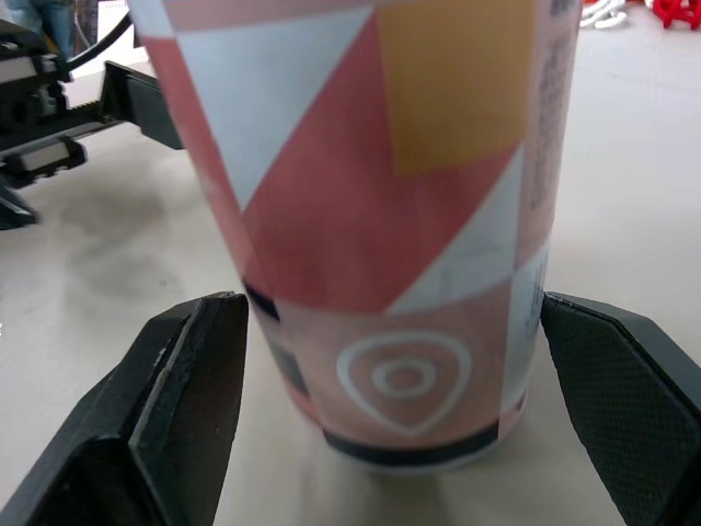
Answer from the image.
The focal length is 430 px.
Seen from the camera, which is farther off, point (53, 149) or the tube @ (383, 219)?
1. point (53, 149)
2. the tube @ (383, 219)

1

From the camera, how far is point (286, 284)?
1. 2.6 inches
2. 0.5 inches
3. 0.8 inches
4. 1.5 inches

1

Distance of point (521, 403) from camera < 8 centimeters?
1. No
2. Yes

1

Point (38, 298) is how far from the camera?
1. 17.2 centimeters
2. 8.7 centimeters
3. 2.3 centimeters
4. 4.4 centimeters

1

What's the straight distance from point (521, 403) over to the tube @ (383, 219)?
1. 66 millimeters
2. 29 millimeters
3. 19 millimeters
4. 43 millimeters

1

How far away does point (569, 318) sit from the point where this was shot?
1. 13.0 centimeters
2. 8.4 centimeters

2

